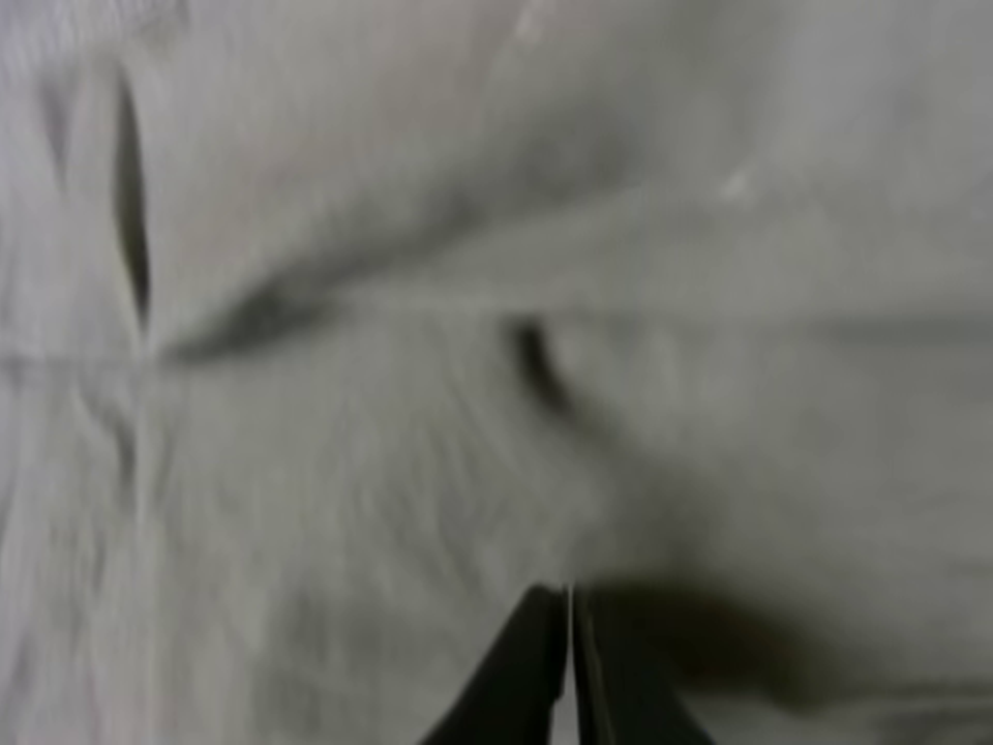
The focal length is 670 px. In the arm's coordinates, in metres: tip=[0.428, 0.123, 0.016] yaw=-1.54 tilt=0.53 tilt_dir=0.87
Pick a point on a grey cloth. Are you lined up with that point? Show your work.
Grey cloth: pixel (447, 301)
Where the gripper would land: (628, 556)
Error right in the picture ≈ -0.037 m
Error up in the picture ≈ 0.045 m
Picture right, in the arm's axes = (cos(yaw), sin(yaw)) = (cos(-1.54), sin(-1.54)) = (0.031, -1.000)
Picture up, in the arm's axes = (-sin(yaw), cos(yaw)) = (1.000, 0.031)
Move = error right × picture right + error up × picture up = -0.037 × (0.031, -1.000) + 0.045 × (1.000, 0.031) = (0.044, 0.038) m
Goal = tip + move = (0.428, 0.123) + (0.044, 0.038) = (0.472, 0.161) m
Length of the move = √(0.044² + 0.038²) = 0.058 m
Lined up (within 0.02 m)? 0.058 ≥ 0.02, so no
